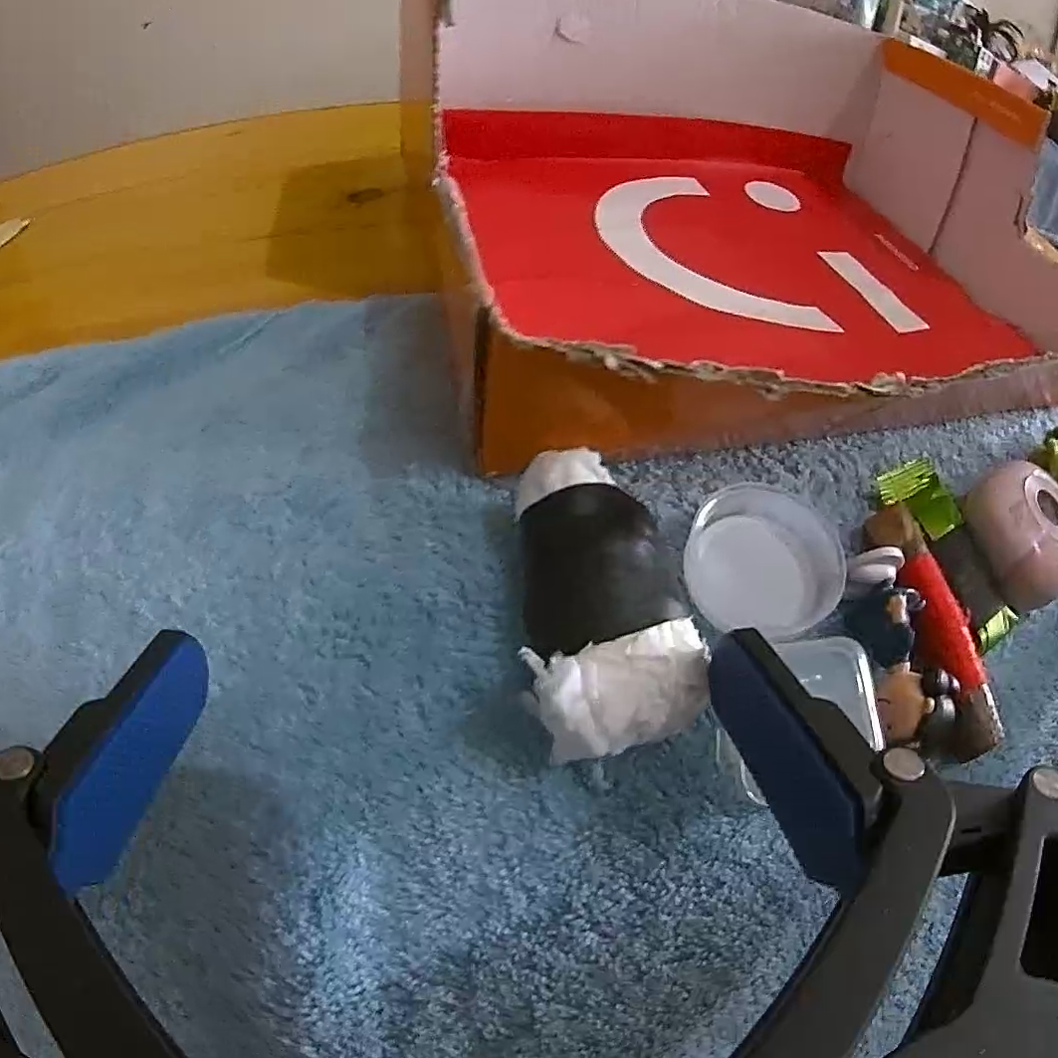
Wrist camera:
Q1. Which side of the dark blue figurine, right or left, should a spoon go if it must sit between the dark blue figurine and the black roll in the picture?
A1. Left

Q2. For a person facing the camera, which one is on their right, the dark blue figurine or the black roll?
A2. The black roll

